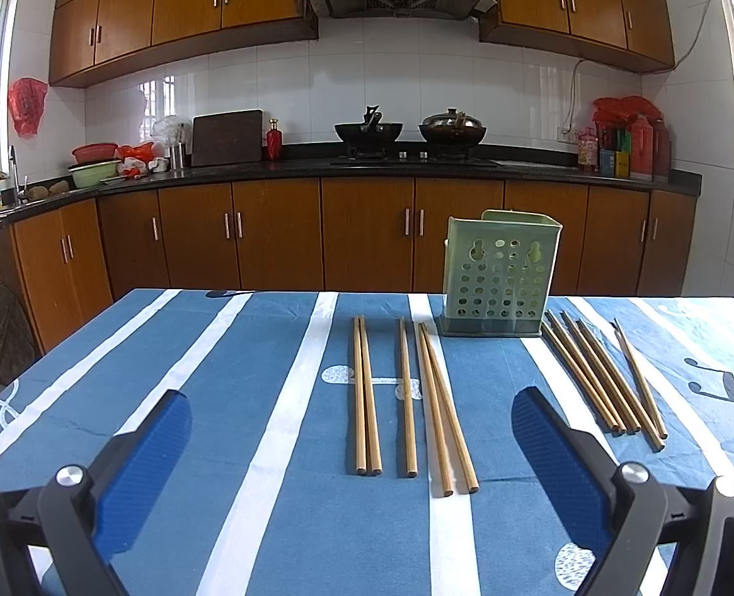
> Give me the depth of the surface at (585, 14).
51.4 in
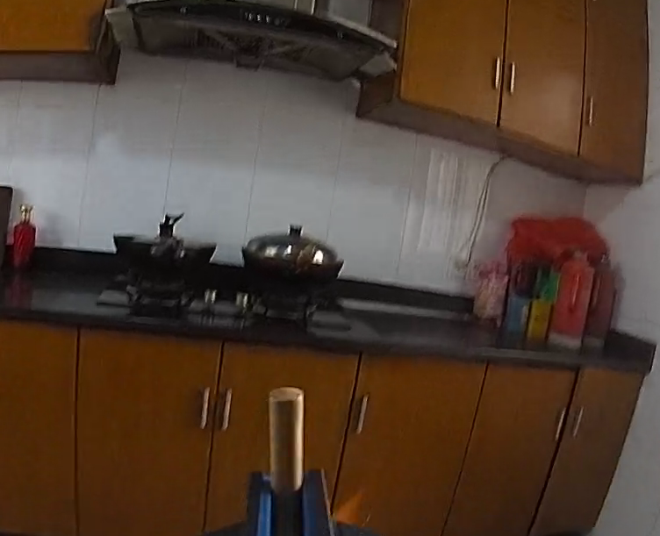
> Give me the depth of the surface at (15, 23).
50.7 in
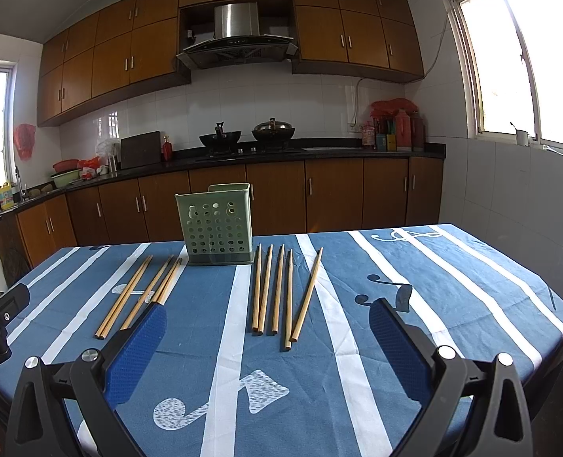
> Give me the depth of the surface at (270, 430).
6.2 in
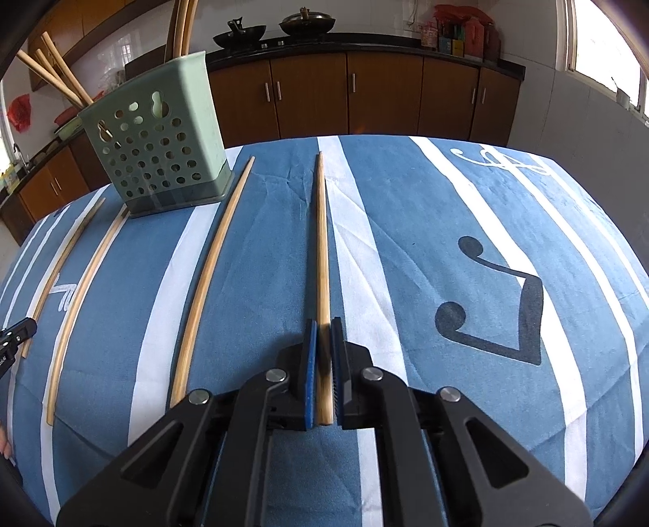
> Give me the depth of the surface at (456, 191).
8.6 in
